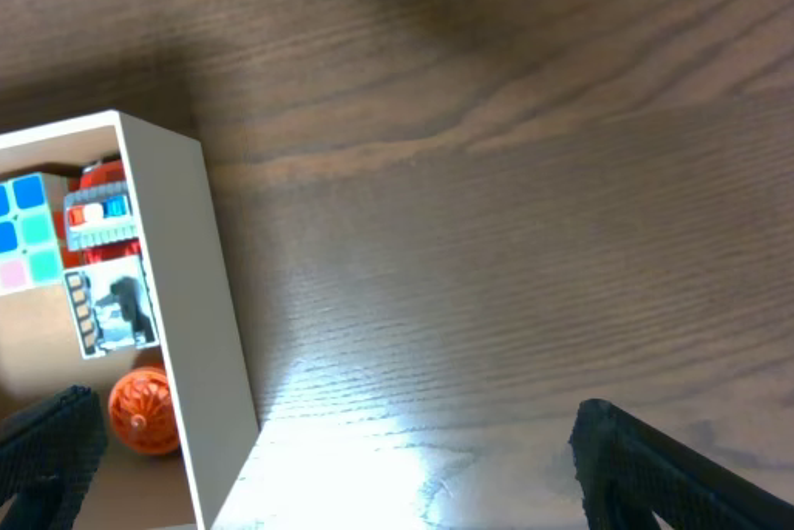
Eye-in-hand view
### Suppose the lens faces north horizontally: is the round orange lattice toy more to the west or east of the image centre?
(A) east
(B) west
B

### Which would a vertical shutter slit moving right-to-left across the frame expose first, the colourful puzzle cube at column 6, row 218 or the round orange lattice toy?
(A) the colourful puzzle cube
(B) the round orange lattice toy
B

